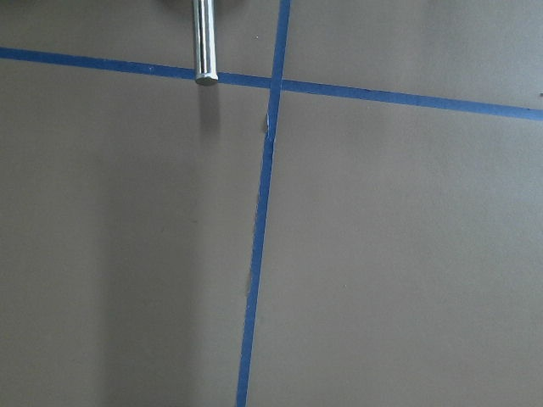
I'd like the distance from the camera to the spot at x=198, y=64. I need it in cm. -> 31.4 centimetres
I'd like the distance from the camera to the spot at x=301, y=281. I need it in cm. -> 38.2 centimetres
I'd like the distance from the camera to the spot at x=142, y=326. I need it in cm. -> 37.9 centimetres
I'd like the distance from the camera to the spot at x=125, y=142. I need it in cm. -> 37.1 centimetres
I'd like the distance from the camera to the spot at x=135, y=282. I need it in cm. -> 37.7 centimetres
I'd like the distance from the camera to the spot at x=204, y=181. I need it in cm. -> 37.5 centimetres
